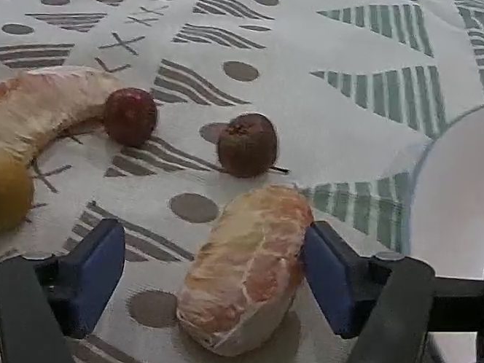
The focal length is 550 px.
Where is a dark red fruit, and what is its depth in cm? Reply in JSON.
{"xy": [130, 115], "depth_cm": 22.2}
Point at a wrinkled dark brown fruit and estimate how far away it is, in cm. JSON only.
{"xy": [247, 144], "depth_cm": 21.1}
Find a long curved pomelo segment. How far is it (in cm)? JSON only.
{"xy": [25, 121], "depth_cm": 21.8}
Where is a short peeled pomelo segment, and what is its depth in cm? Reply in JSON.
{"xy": [245, 270], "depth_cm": 13.2}
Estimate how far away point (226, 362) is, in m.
0.149
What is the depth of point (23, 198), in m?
0.181
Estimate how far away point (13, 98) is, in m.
0.224
